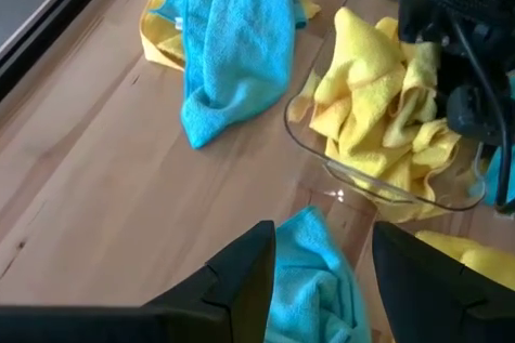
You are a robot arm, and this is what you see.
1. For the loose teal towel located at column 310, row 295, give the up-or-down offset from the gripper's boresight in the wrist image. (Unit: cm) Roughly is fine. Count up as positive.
-13
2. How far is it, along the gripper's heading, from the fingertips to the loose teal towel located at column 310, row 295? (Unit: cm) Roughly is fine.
14
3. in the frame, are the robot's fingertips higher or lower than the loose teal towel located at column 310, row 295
higher
